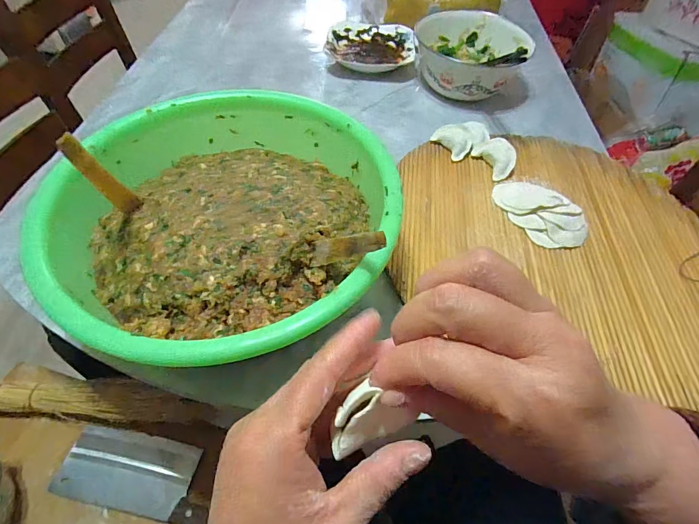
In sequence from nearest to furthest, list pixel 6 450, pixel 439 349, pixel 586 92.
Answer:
pixel 439 349, pixel 6 450, pixel 586 92

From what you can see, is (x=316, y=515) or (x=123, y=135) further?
(x=123, y=135)

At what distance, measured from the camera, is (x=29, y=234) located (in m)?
0.311

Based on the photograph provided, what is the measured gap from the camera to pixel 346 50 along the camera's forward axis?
29.38 inches

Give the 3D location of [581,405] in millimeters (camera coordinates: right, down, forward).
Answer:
(83, 51, 133)

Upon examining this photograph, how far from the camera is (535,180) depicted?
0.539m

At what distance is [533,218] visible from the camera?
47.6cm

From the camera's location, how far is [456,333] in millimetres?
144

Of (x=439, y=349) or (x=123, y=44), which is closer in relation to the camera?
(x=439, y=349)

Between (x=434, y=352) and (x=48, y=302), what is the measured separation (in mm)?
290

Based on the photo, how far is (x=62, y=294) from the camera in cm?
28.5

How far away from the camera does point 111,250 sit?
1.208 ft

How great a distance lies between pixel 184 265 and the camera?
0.338 metres

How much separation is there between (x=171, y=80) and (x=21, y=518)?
2.335 feet

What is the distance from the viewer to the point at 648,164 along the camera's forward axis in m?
1.085

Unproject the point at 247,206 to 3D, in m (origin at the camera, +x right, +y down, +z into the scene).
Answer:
(-0.103, -0.056, 0.378)

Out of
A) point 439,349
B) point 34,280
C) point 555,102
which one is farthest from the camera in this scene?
point 555,102

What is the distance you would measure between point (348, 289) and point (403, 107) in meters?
0.471

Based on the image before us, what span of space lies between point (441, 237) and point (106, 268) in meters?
0.370

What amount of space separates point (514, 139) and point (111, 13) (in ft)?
3.943

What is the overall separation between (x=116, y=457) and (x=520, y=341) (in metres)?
0.606

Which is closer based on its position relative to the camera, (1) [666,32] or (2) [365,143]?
(2) [365,143]

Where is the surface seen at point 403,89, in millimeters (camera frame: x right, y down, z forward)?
(100, -320, 691)
